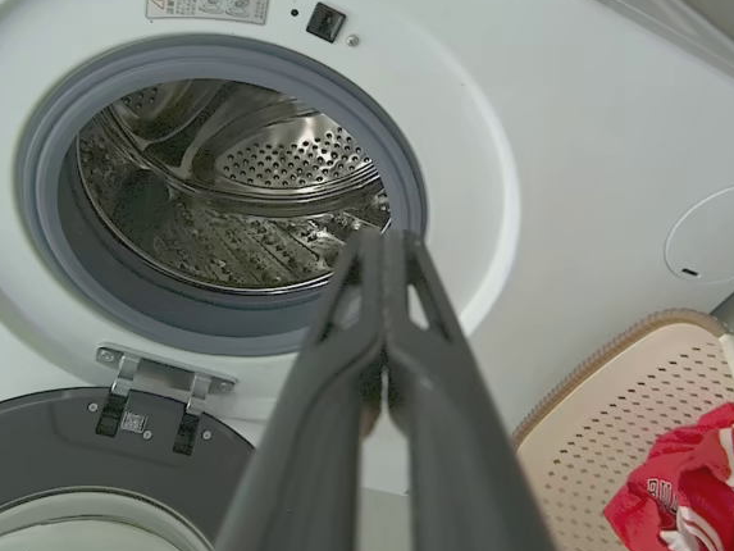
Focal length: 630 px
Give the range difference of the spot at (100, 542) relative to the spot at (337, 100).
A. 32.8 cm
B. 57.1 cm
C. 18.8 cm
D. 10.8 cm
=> D
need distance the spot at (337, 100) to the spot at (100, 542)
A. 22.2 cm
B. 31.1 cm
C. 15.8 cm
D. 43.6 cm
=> D
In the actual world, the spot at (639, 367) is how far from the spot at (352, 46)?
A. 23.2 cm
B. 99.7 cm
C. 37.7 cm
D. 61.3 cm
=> C
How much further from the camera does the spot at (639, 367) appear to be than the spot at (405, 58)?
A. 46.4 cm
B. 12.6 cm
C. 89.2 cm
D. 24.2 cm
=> B
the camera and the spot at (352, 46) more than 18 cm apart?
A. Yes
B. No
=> A
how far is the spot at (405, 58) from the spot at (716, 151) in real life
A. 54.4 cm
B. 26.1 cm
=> B
